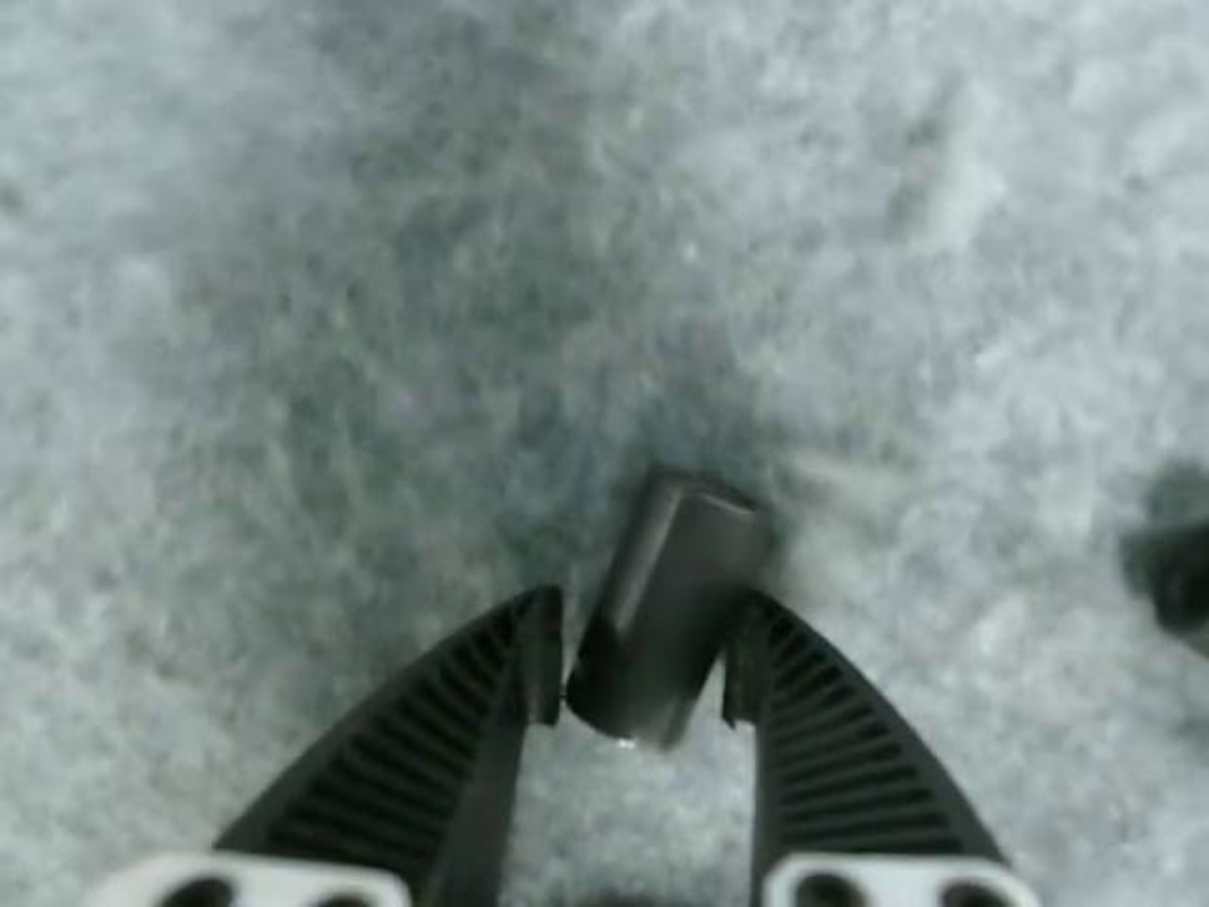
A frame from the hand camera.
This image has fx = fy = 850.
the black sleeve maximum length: 3.6 centimetres
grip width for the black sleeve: 1.7 centimetres
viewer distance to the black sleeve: 10.8 centimetres
